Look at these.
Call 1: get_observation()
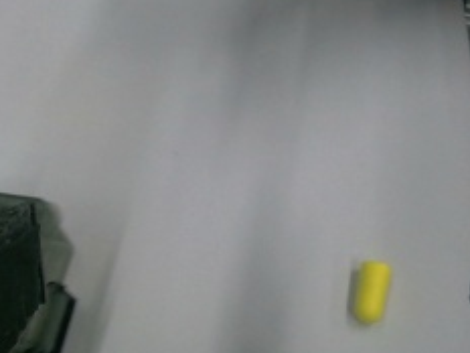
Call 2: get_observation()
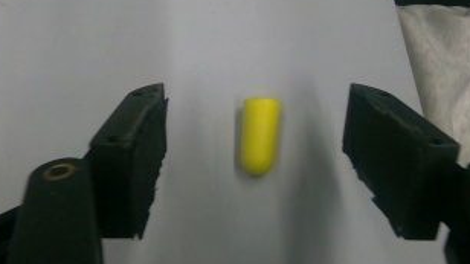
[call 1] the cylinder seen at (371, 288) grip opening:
13 millimeters
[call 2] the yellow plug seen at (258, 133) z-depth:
109 millimeters
